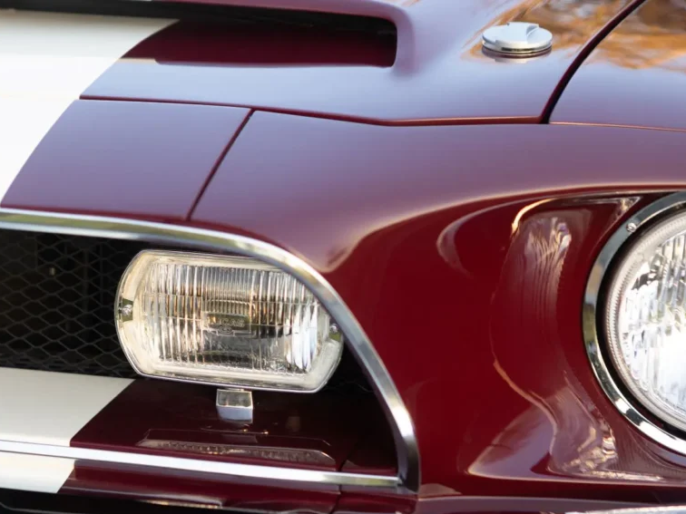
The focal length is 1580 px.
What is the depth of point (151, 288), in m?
1.35
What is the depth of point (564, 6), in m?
1.49
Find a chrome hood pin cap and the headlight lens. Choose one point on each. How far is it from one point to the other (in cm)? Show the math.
Chrome hood pin cap: pixel (517, 39), depth ≈ 137.3 cm
Headlight lens: pixel (224, 323), depth ≈ 133.3 cm
Offset in the image plane ≈ 35.5 cm
Depth offset = 137.3 − 133.3 = 4.0 cm
Total distance = √(offset in the image plane² + depth offset²) = √(35.5² + 4.0²) = 35.7 cm
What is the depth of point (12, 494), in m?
1.33
